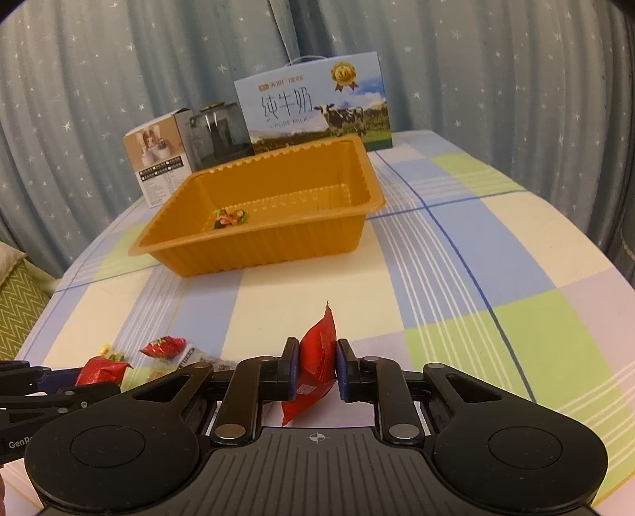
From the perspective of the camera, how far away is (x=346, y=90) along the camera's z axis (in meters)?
0.475

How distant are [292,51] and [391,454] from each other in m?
0.743

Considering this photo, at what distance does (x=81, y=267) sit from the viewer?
441mm

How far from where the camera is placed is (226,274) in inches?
12.51

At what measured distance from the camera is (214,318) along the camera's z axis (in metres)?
0.267

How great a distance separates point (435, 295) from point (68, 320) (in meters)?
0.473

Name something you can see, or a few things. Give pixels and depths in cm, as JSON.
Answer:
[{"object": "orange tray", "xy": [254, 254], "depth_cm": 29.5}, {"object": "red packet", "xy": [316, 359], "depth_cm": 12.9}]

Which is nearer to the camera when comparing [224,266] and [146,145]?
[224,266]

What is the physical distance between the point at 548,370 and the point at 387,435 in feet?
0.566

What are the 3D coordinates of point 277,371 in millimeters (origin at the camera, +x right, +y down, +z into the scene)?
(-13, 32, 95)

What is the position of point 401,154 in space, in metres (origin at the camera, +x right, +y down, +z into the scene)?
(0.156, -0.224, 0.506)

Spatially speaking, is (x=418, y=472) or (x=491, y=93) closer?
(x=418, y=472)

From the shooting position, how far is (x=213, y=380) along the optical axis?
0.283 feet

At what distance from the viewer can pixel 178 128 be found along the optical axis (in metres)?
0.501

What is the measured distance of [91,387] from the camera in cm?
14.9

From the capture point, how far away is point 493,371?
0.540ft

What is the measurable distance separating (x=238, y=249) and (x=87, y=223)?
990mm

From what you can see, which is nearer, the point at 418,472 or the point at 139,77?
the point at 418,472
